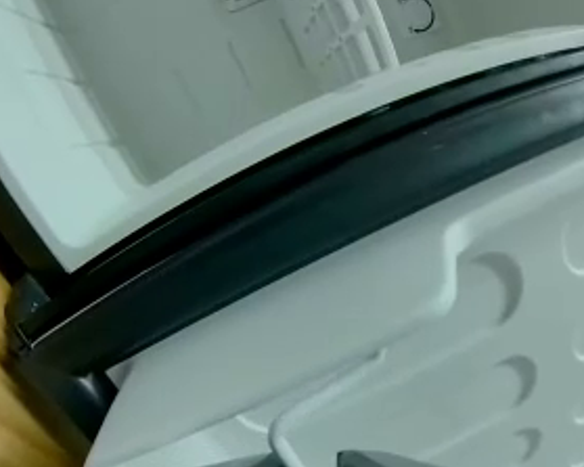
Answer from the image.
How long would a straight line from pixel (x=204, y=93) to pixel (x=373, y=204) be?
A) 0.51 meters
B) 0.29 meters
B
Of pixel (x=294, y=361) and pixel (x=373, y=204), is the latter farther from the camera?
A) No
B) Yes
B
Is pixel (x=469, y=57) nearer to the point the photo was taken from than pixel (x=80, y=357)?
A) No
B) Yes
A
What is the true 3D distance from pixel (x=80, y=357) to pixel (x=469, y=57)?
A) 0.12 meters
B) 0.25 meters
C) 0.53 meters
B
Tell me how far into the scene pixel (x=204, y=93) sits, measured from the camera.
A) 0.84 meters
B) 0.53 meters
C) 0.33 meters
C
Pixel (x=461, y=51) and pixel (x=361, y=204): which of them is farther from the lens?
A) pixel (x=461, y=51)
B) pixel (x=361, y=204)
A
